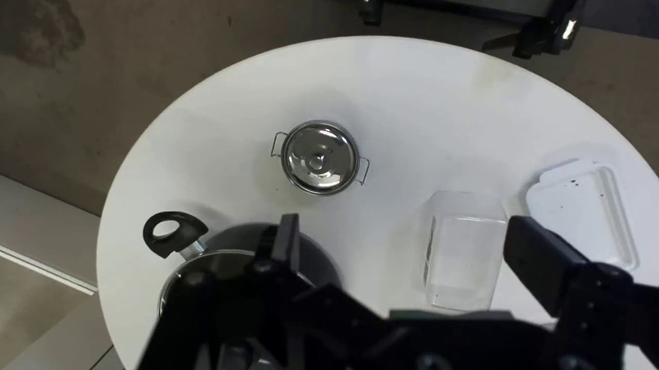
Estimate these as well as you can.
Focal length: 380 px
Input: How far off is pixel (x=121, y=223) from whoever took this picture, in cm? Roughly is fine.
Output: That's 62 centimeters.
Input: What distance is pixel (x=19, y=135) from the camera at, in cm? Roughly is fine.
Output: It's 149 centimeters away.
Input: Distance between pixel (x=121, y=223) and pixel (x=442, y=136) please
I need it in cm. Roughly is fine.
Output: That's roughly 52 centimeters.
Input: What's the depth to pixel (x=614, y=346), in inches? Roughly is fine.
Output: I'd say 3 inches.
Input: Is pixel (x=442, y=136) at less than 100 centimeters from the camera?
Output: yes
